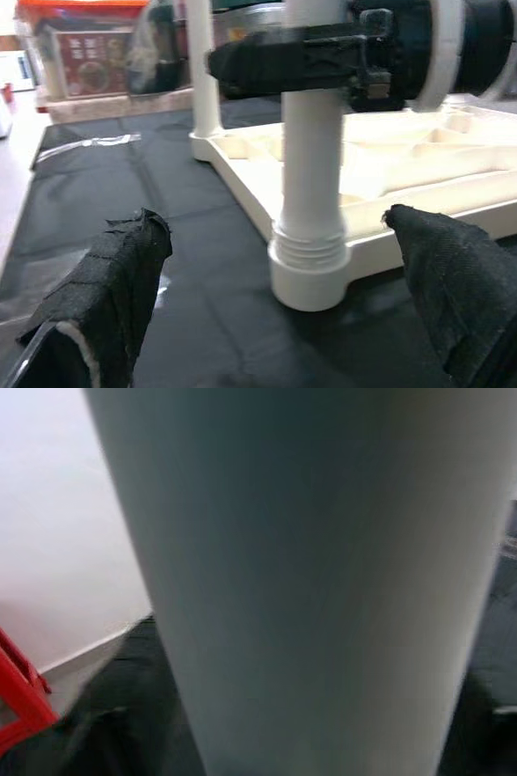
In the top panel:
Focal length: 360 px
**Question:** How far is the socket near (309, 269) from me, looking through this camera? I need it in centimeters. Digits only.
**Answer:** 23.9

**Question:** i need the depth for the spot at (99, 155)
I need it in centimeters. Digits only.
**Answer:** 58.6

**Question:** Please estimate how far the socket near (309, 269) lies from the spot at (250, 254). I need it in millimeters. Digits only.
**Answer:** 98

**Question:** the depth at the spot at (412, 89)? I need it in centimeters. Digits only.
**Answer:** 16.3

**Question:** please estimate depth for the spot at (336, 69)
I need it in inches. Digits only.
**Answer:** 6.1

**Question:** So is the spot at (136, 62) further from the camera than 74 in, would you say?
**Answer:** No

